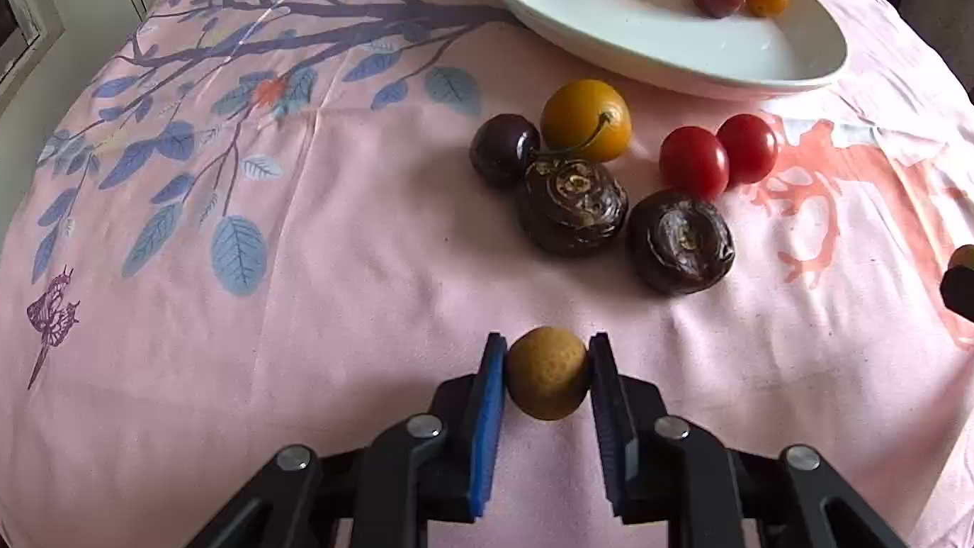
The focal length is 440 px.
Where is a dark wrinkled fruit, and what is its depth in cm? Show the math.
Position in the image: (681, 246)
Edge pixels: (659, 192), (698, 291)
Size in the image = sqrt((698 - 659)^2 + (291 - 192)^2) = 106 px
True size: about 3.8 cm
Distance = focal length * true size / size in the image = 440 * 3.8 / 106 = 15.8 cm
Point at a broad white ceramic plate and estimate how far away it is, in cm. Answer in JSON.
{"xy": [649, 35], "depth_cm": 23.7}
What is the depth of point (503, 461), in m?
0.119
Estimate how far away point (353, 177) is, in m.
0.172
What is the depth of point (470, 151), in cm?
16.9
